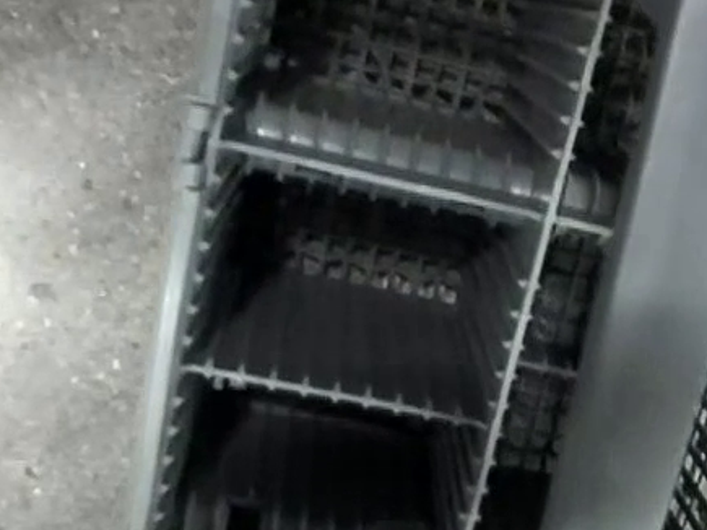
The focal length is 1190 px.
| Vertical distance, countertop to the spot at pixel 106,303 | 0.0 in. |
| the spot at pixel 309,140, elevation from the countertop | 4.4 in. |
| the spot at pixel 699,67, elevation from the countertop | 8.3 in. |
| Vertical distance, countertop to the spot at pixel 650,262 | 8.3 in. |
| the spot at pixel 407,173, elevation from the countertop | 4.6 in. |
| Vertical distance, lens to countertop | 14.3 in. |
